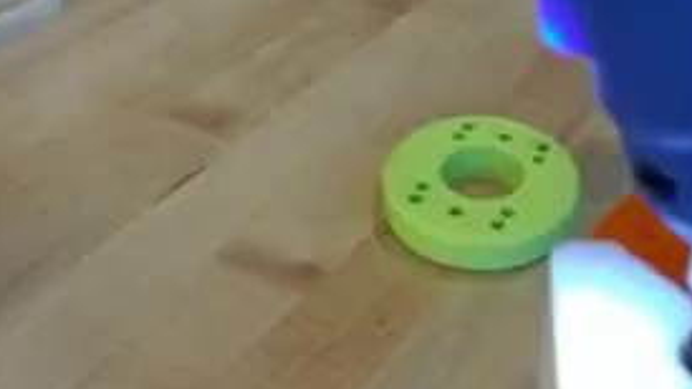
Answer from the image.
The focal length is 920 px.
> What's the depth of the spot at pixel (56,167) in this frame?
The spot at pixel (56,167) appears at a camera distance of 45.5 cm.
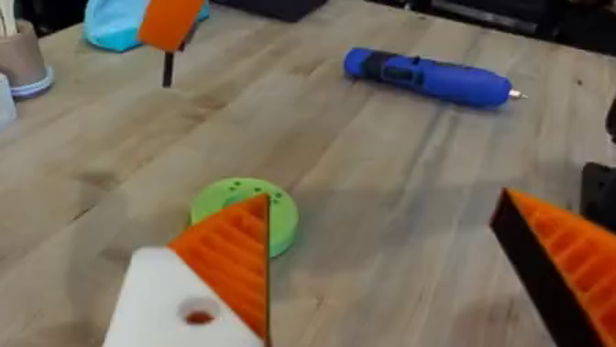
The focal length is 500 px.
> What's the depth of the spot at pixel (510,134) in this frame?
The spot at pixel (510,134) appears at a camera distance of 60.8 cm.
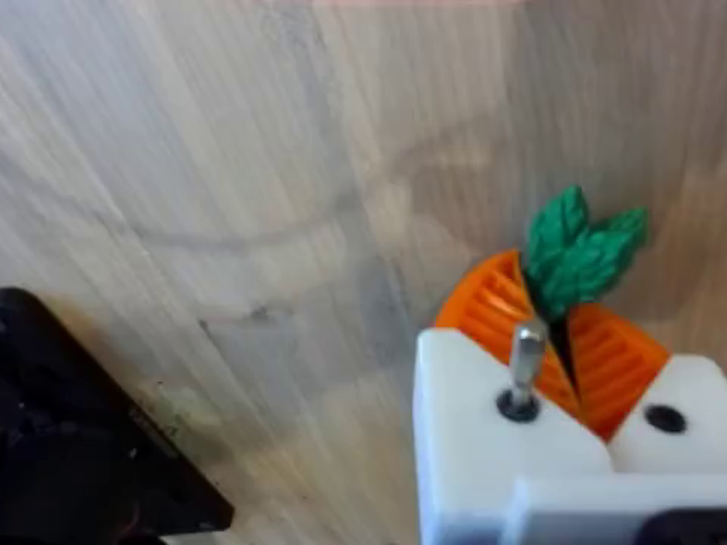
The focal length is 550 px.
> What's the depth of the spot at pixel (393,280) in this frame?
The spot at pixel (393,280) appears at a camera distance of 21.3 cm.
